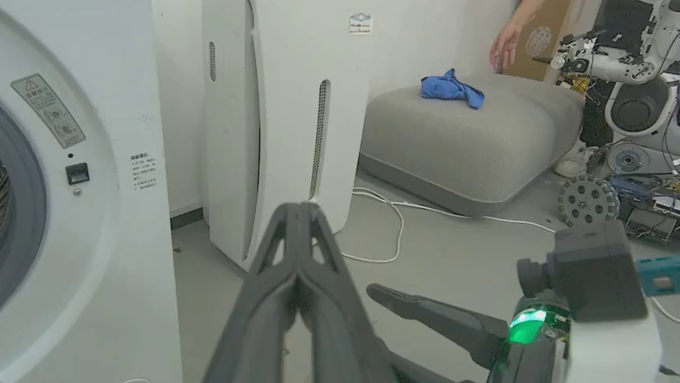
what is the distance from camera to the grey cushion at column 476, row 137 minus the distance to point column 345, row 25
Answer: 0.45m
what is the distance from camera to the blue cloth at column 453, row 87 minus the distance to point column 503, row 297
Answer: 0.38m
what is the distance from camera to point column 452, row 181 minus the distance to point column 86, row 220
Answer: 0.92m
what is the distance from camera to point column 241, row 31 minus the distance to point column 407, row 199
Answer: -0.72m
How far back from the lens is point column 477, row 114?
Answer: 1.36m
